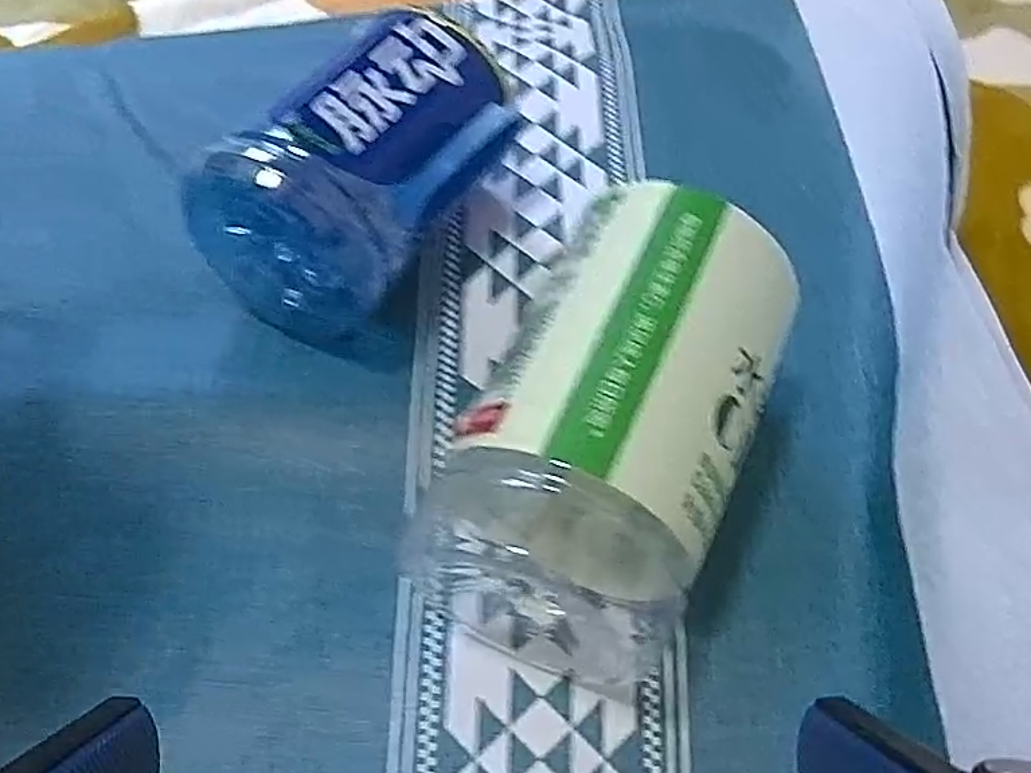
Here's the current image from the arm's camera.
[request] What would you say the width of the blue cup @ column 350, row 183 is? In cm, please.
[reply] 5.4 cm
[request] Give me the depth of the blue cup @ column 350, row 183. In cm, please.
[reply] 24.9 cm
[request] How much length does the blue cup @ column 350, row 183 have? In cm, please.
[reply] 10.4 cm
